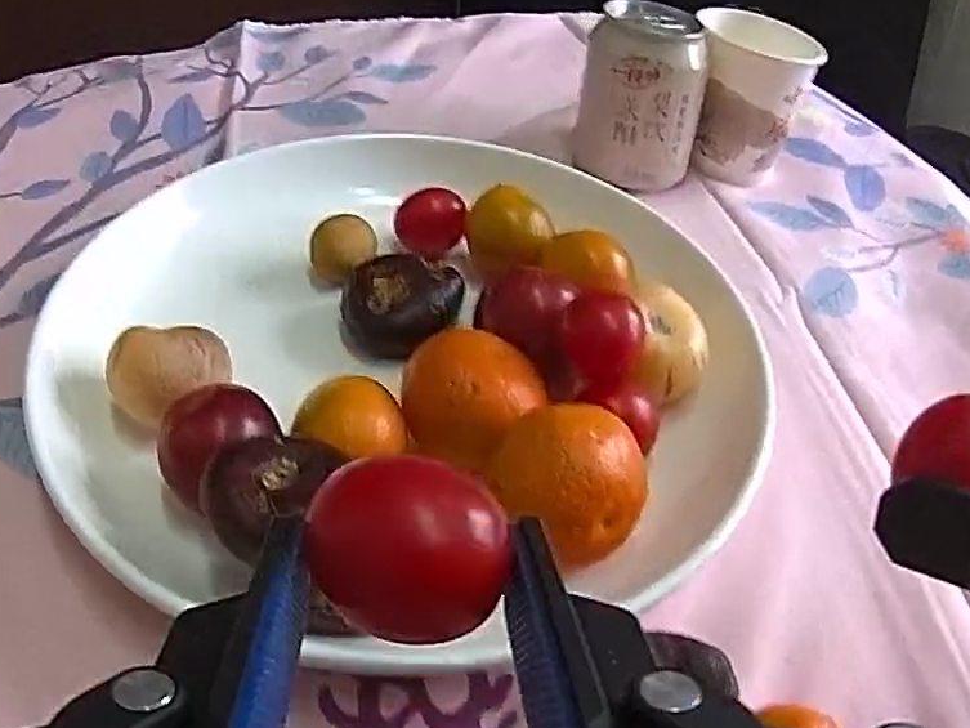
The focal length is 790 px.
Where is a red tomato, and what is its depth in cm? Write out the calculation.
Position in the image: (410, 548)
Edges: (303, 549), (510, 549)
Size in the image = 510 - 303 = 207 px
Real size: about 3.1 cm
Depth = focal length * real size / size in the image = 790 * 3.1 / 207 = 11.8 cm
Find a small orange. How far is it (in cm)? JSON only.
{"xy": [567, 467], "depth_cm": 20.0}
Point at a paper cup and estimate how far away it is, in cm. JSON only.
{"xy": [760, 59], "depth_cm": 35.5}
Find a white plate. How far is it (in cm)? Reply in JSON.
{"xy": [209, 251], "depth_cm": 32.3}
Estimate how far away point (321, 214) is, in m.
0.350
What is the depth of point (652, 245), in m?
0.318
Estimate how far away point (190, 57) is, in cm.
49.2
